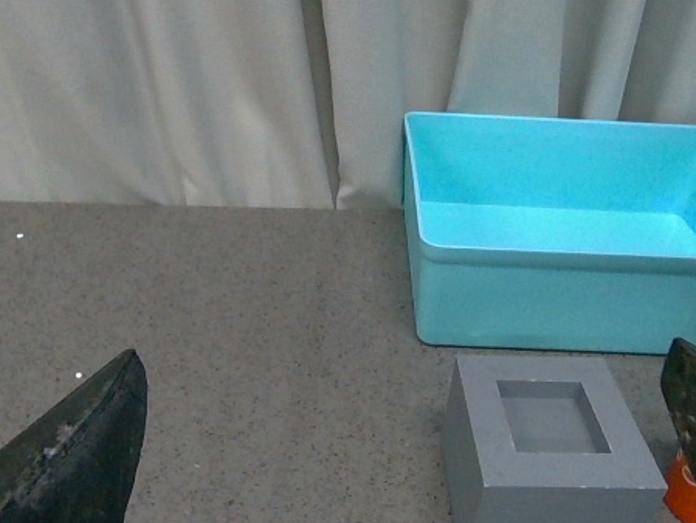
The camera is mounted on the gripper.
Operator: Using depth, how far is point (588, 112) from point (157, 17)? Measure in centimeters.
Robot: 42.7
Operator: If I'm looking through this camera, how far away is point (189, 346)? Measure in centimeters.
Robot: 48.1
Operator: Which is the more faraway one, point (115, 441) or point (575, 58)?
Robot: point (575, 58)
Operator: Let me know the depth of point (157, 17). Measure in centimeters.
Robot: 54.8
